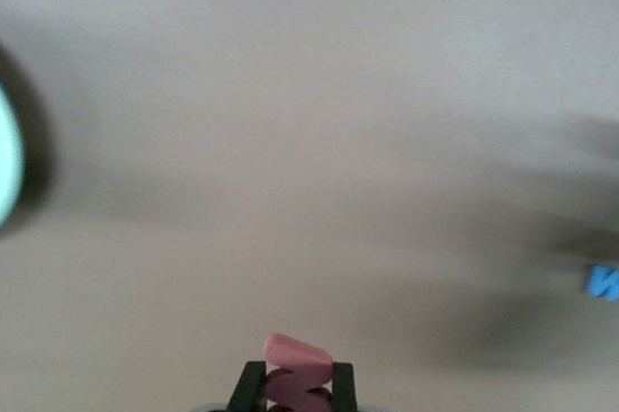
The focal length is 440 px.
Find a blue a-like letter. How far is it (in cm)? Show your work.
Pixel: (608, 281)
Edge pixels: (605, 298), (614, 269)
Size in pixels = sqrt((614 - 605)^2 + (298 - 269)^2) = 30 px
Actual size ≈ 3.1 cm
Depth = focal length * actual size / size in pixels = 440 * 3.1 / 30 = 45.5 cm
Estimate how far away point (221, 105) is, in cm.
35.0
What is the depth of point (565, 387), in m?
0.483
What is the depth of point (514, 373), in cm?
47.1
